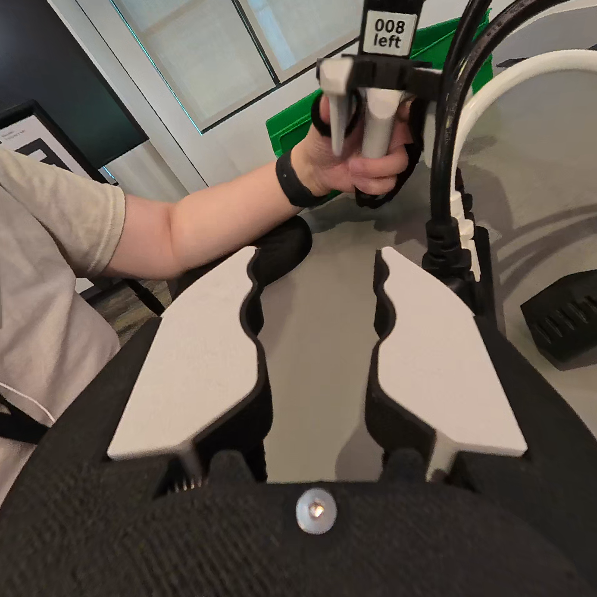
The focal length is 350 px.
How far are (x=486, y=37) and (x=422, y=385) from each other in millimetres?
142

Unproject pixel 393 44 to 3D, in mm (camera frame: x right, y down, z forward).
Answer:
(81, -216, 270)

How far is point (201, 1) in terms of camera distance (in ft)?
7.402

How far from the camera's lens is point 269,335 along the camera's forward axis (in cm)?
30.1

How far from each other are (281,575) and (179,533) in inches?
0.60

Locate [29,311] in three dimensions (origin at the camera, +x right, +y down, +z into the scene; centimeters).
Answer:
(-23.2, 0.9, 32.3)

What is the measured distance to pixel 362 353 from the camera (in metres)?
0.231

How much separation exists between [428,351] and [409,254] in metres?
0.213

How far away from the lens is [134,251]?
0.441m

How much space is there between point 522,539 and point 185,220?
45.3cm

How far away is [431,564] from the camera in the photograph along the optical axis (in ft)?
0.155

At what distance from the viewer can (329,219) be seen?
1.347 feet

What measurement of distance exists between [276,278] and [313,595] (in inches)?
12.88

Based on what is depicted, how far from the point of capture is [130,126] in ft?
4.195

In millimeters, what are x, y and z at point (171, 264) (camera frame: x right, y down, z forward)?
(-165, -49, 470)

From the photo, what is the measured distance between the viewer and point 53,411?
0.314 metres

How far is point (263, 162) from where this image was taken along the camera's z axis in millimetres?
2799

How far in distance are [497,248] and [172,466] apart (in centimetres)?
24.3
